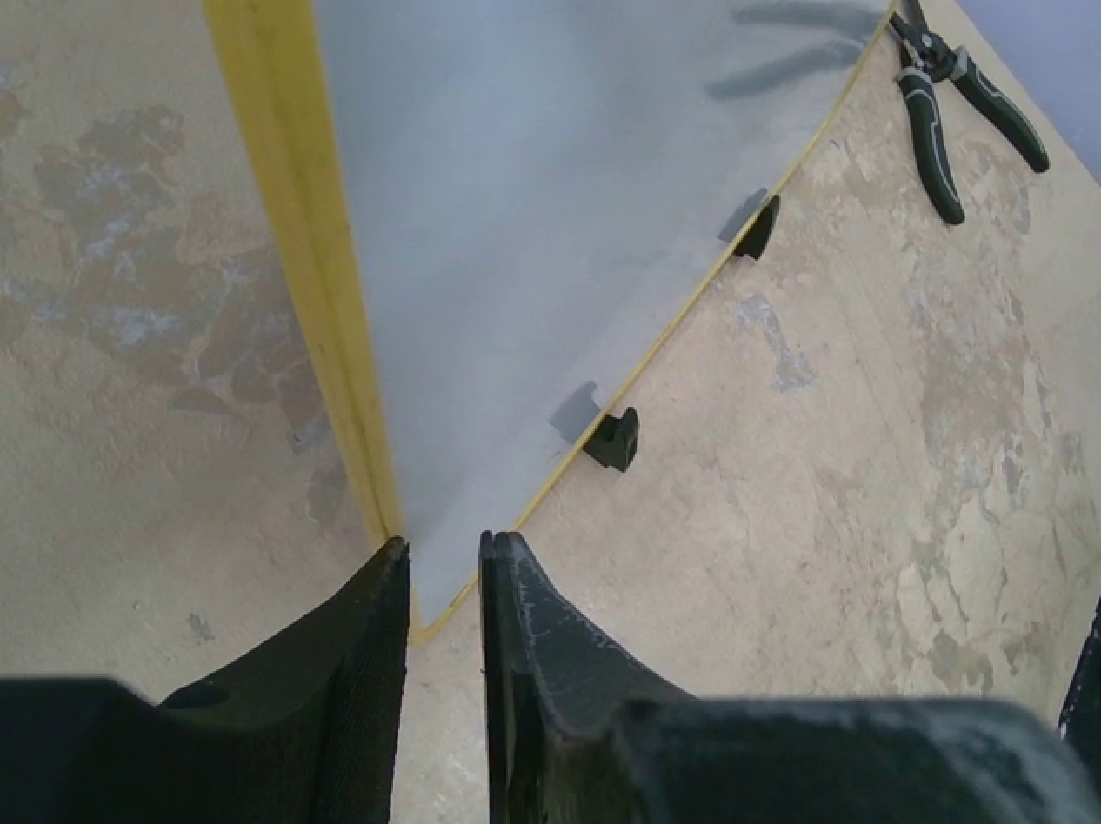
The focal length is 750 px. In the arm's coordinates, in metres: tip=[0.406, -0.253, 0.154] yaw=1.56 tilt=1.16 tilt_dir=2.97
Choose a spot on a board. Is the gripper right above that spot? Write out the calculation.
Board: at (531, 209)
Spot straight below the gripper: (338, 592)
Gap right in the picture ≈ 0.076 m
Gap up in the picture ≈ 0.173 m
Picture right, in the arm's axes = (cos(yaw), sin(yaw)) = (cos(1.56), sin(1.56)) = (0.011, 1.000)
Picture up, in the arm's axes = (-sin(yaw), cos(yaw)) = (-1.000, 0.011)
Move = gap right · picture right + gap up · picture up = 0.076 · (0.011, 1.000) + 0.173 · (-1.000, 0.011) = (-0.172, 0.078) m
Target = tip + move = (0.406, -0.253) + (-0.172, 0.078) = (0.234, -0.175) m
Distance to move = √((-0.172)² + 0.078²) = 0.189 m
Lined up (within 0.02 m)? 0.189 ≥ 0.02, so no
